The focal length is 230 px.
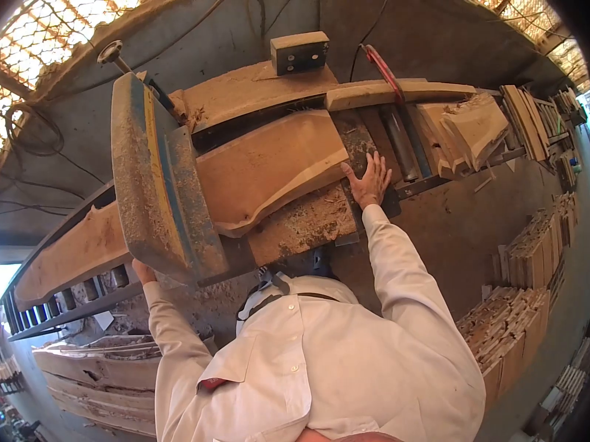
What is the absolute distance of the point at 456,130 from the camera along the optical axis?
0.567 m

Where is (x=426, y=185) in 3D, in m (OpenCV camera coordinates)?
(0.460, -0.130, 0.690)

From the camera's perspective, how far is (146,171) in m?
0.341

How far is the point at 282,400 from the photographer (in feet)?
0.607

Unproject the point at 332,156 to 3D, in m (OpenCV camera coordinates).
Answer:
(0.107, -0.182, 0.616)

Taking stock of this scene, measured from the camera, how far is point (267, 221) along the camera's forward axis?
24.81 inches

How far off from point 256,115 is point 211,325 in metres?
1.833

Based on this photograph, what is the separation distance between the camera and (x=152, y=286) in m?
0.489

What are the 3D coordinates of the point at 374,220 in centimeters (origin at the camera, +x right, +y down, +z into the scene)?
(19.9, -0.3, 53.9)

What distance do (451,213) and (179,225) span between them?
2.104 m

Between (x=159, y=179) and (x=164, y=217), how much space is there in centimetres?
8.7

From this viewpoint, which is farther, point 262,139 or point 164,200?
point 262,139

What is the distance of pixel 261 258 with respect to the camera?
0.621m

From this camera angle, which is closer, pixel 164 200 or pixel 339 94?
pixel 164 200

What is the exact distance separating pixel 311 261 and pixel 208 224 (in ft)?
3.910

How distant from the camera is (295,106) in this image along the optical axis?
1.980 feet

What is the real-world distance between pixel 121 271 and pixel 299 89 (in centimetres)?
88.8

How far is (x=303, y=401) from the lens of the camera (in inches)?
6.89

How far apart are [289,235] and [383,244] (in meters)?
0.266

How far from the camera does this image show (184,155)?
0.473 metres
